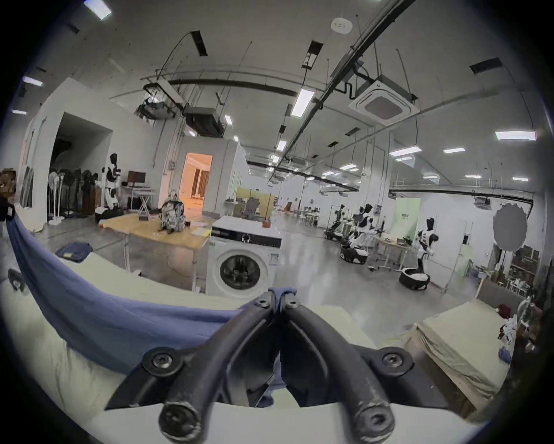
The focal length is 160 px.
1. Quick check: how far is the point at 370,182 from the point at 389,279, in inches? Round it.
about 159 inches
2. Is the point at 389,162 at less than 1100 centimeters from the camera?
yes
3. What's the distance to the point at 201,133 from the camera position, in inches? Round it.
about 203 inches
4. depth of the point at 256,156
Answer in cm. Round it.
about 762 centimeters
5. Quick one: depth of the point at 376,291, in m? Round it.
about 2.40 meters
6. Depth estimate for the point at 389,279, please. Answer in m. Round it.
about 3.01 meters
